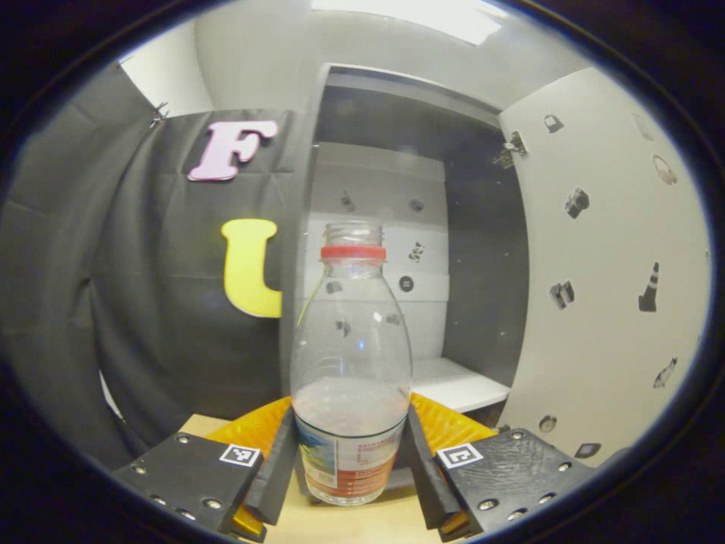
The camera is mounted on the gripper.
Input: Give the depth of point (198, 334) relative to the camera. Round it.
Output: approx. 61 centimeters
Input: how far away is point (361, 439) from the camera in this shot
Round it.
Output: approx. 9 centimeters
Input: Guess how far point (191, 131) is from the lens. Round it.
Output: approx. 64 centimeters
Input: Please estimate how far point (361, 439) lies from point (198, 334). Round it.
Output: approx. 74 centimeters
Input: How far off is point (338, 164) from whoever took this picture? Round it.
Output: approx. 61 centimeters
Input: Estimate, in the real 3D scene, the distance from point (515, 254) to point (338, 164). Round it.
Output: approx. 52 centimeters
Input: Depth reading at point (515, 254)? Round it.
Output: approx. 39 centimeters
